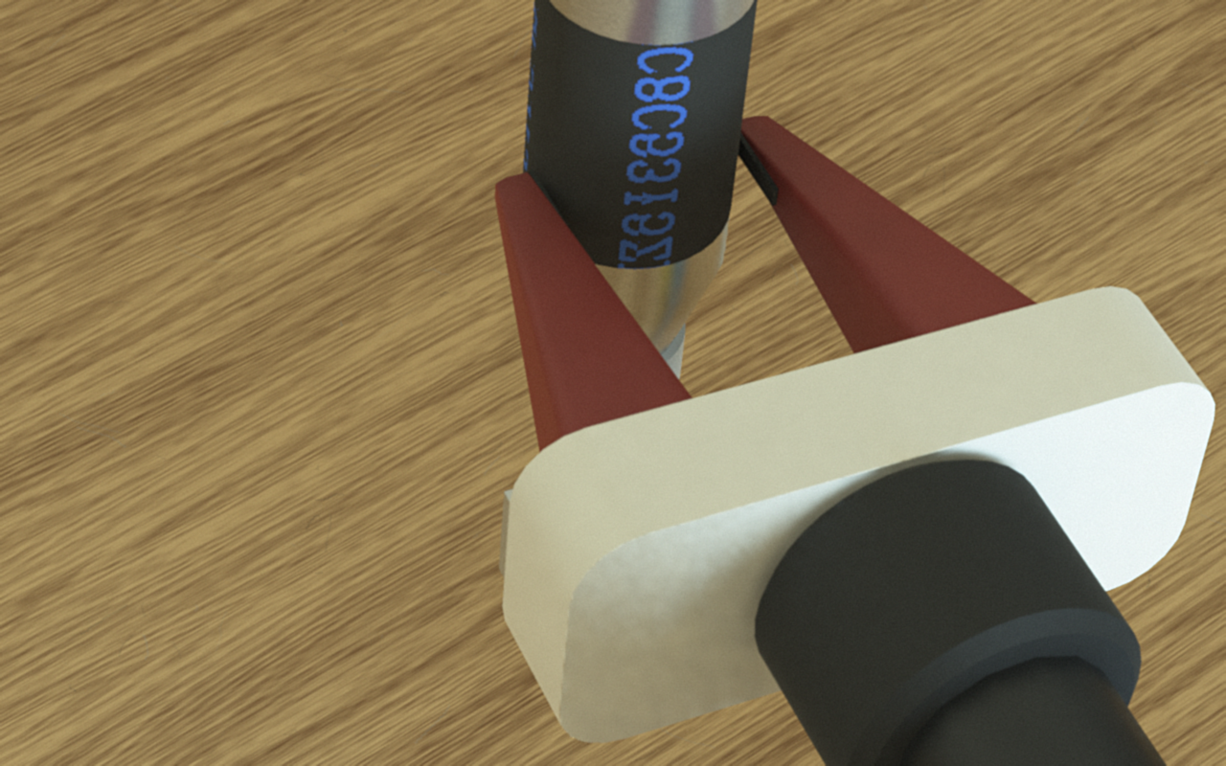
How far apart, point to point, are the spot at 887,393 and the bottle at 642,142?
Answer:
0.08m
Let me know the depth of the bottle at 642,142.
Answer:
0.67m
The spot at 615,350 — depth?
Answer:
0.64m
I'd like the distance from the camera to the spot at 687,186.
Answer:
0.68m
Tell me how far into the scene the spot at 887,393 sits, measured from the camera.
Answer:
0.62m
Report the depth value at the spot at 586,422.
Answer:
0.63m
Kindly provide the distance between the spot at 586,422 and the spot at 622,321.
Answer:
0.03m
